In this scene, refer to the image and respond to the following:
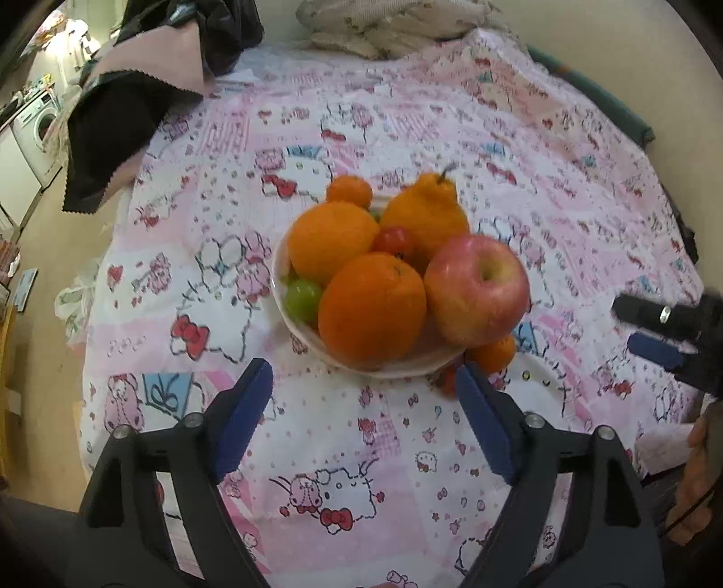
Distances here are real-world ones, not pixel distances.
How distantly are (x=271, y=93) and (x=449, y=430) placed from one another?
0.645 m

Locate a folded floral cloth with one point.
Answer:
[388,27]

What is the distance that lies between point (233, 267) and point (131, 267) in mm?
133

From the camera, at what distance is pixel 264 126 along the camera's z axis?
38.9 cm

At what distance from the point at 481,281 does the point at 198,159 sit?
0.400 metres

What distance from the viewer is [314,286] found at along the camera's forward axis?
0.210 metres

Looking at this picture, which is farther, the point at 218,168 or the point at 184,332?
the point at 218,168

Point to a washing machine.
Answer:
(38,121)

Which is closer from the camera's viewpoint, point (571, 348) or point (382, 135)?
point (571, 348)

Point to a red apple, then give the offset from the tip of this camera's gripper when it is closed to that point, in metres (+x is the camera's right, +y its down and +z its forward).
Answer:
(476, 289), offset (0.073, -0.035, 0.037)

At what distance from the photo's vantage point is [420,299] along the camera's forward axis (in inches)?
6.82

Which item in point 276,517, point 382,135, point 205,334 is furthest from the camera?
point 382,135

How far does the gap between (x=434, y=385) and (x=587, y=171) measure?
637 millimetres

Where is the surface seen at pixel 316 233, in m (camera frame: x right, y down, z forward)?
(-0.036, -0.043, 0.209)

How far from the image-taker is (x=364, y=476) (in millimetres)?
173

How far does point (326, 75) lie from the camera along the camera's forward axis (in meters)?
0.587

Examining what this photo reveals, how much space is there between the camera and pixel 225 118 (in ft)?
1.250

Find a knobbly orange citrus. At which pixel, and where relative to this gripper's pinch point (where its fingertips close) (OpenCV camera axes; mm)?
(427, 215), offset (52, -95, 86)

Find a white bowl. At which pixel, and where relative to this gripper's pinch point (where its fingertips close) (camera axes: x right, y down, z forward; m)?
[393, 367], offset (0.023, 0.023, 0.070)

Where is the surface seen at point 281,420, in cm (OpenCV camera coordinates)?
(-6.2, 9.9, 18.8)

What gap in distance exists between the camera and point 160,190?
29.0 centimetres

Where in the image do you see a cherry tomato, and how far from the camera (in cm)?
(394, 239), 20.4 cm

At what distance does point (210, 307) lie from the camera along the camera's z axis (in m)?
0.224
